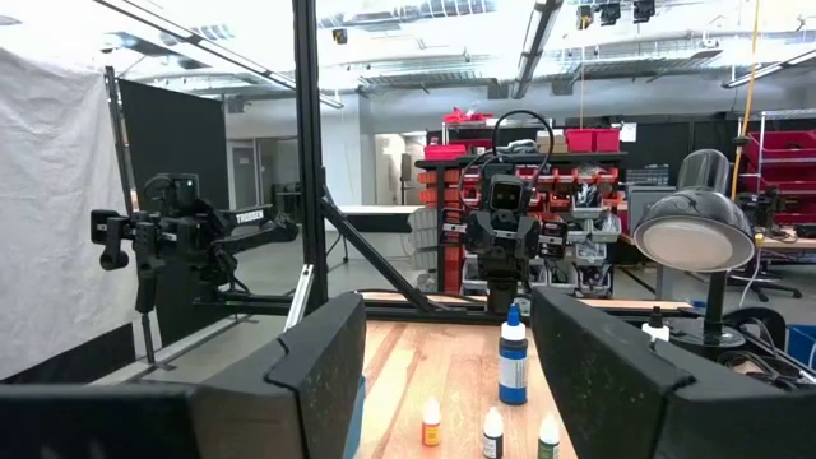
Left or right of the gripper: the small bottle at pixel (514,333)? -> Right.
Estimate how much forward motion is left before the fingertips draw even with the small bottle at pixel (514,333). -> 32 cm.
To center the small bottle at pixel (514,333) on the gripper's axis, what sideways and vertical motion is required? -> Right: 11 cm / down: 23 cm.
